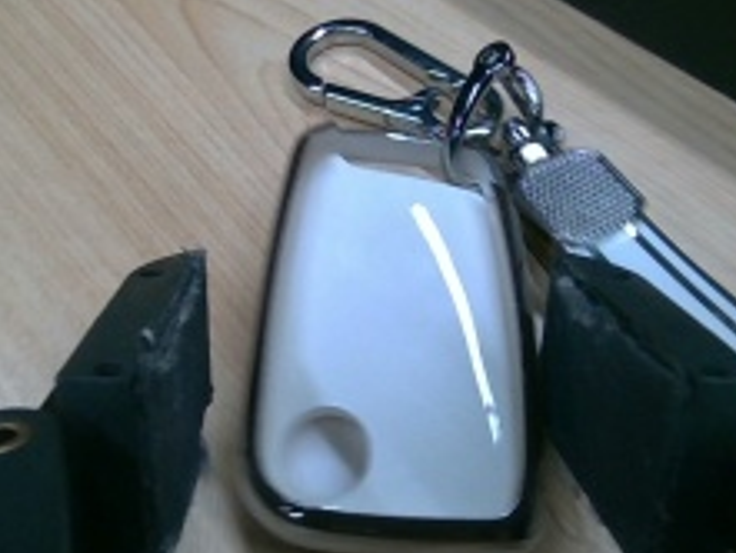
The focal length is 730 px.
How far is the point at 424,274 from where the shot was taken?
10.8 cm

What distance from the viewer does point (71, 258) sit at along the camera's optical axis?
12.6 cm

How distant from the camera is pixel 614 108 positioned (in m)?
0.139

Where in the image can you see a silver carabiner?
[364,68]

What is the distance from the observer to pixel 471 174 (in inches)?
4.16

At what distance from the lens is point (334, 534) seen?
0.306ft

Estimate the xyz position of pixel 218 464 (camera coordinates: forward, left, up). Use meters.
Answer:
(0.107, 0.023, -0.028)

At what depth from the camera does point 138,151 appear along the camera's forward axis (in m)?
0.138

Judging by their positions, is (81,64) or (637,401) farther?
(81,64)

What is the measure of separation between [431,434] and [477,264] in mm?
24

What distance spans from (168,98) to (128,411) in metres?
0.093

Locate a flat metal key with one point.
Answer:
(694, 298)

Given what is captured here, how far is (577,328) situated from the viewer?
0.285 ft

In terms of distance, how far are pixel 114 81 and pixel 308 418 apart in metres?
0.089

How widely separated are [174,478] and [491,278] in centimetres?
4.6

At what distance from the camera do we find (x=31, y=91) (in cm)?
14.7

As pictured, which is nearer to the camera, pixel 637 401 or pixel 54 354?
pixel 637 401

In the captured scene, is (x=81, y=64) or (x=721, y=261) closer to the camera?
(x=721, y=261)

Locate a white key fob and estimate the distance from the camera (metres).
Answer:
[387,334], 0.105 metres

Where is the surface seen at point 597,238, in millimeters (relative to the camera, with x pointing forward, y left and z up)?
(109, -34, 6)
